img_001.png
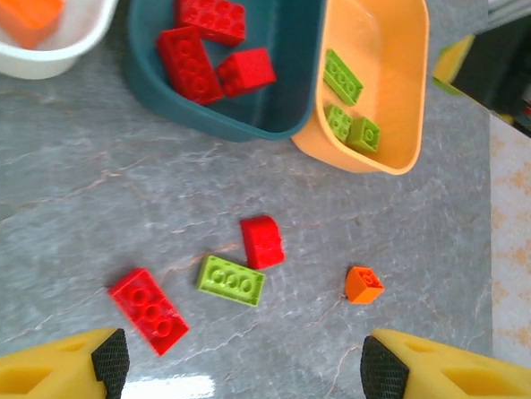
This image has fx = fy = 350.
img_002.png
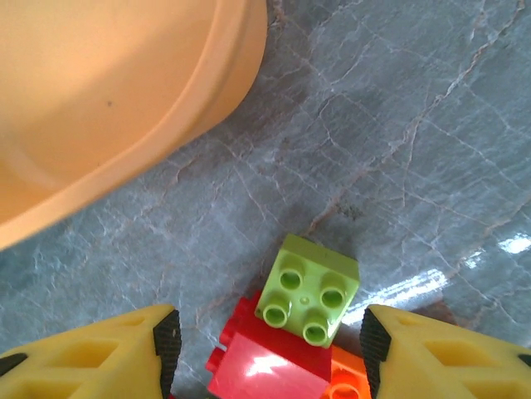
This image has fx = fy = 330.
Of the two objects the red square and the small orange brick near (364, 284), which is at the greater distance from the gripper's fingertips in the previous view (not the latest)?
The small orange brick.
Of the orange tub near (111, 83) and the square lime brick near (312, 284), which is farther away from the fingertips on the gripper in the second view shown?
The orange tub.
